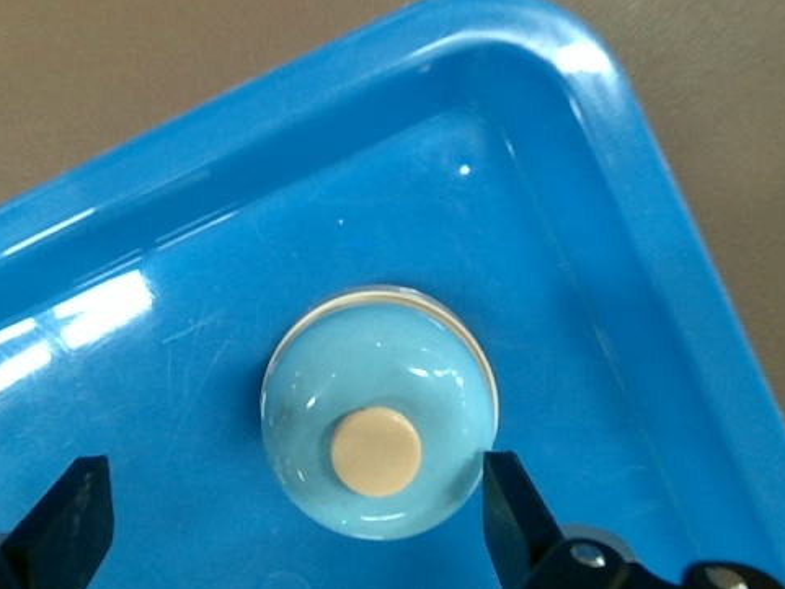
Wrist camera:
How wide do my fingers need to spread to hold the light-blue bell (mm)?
That'd be about 57 millimetres.
